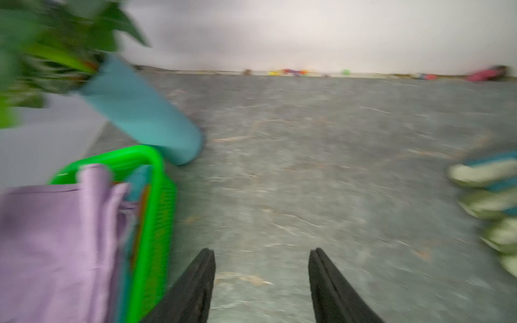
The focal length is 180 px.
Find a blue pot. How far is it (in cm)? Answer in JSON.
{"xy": [119, 93], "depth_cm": 26.1}
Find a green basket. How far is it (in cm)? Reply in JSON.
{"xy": [122, 159], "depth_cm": 34.3}
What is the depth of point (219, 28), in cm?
41.7
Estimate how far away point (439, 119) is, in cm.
32.1
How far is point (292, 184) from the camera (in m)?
0.337
